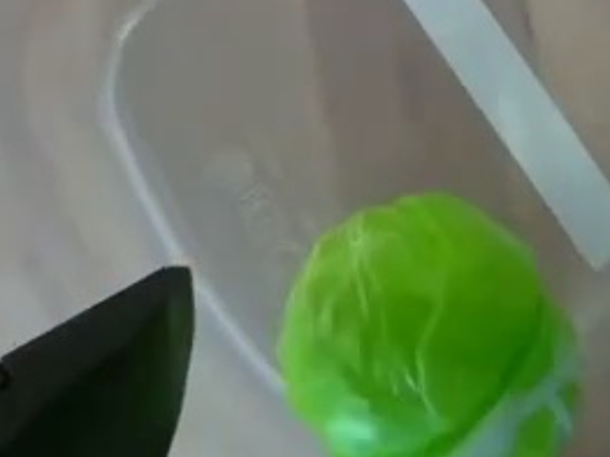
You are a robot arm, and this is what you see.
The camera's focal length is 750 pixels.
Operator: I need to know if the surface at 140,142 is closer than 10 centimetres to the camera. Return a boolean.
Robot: False
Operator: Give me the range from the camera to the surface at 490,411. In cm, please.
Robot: The surface at 490,411 appears at a camera distance of 11.2 centimetres.
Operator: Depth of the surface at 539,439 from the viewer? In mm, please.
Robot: From the lens, the surface at 539,439 is about 120 millimetres away.
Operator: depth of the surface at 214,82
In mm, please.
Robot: The z-distance from the camera to the surface at 214,82 is 157 millimetres.
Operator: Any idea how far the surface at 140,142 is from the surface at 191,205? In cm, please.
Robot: The surface at 140,142 and the surface at 191,205 are 1.7 centimetres apart.
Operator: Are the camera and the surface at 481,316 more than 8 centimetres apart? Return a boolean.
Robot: True
